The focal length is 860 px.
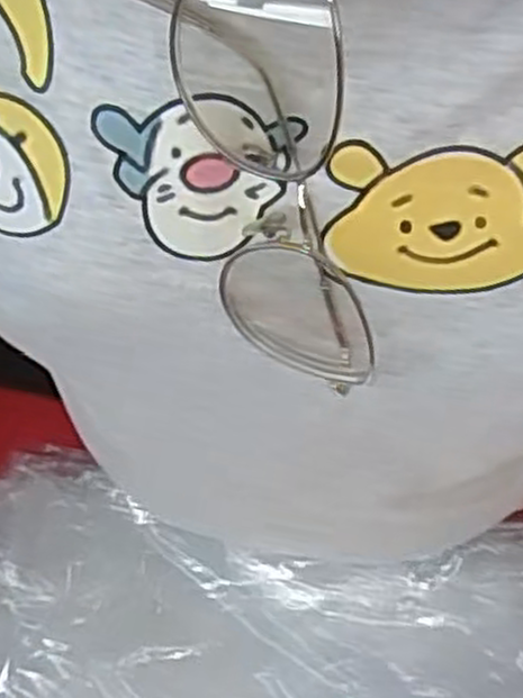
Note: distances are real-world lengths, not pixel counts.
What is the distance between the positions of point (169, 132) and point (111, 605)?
0.350 m

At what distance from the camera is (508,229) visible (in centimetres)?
21.6

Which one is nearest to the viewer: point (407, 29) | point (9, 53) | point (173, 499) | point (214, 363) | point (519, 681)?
point (407, 29)

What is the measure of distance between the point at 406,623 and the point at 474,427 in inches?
10.08

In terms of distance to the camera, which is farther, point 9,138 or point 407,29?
point 9,138

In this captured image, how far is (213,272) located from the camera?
237mm

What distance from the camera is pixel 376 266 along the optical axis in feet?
0.762

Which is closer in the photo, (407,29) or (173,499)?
(407,29)

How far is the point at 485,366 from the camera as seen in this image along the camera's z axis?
0.250m

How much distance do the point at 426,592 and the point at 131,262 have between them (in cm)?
34.1

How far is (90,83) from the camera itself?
0.691 ft

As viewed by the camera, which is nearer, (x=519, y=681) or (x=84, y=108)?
(x=84, y=108)

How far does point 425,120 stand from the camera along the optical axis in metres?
0.200

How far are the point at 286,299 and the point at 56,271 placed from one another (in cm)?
6.5

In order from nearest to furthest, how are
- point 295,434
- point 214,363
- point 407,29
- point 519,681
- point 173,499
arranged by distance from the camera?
point 407,29 < point 214,363 < point 295,434 < point 173,499 < point 519,681

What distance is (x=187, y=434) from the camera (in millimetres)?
318

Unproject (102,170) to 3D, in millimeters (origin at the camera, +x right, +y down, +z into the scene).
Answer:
(-41, -47, 221)

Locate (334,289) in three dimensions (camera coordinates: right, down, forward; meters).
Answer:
(0.020, -0.017, 0.237)

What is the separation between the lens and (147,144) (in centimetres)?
21.6

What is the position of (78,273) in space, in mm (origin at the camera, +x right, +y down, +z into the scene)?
(-51, -21, 240)

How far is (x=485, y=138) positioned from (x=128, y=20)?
0.091 m

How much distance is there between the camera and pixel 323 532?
1.299 ft

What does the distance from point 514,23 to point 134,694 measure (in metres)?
0.402
